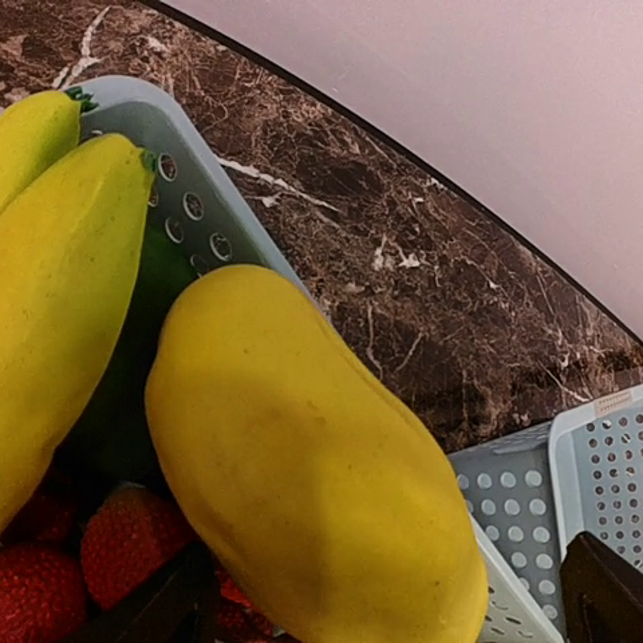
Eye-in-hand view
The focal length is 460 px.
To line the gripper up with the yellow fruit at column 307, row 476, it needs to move 15 millimeters left.
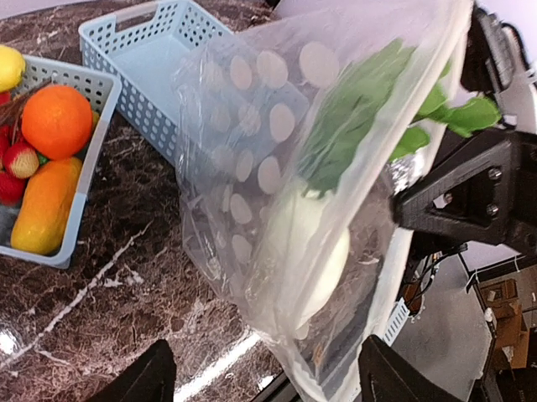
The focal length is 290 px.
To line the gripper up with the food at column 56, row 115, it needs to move 182 millimeters left.
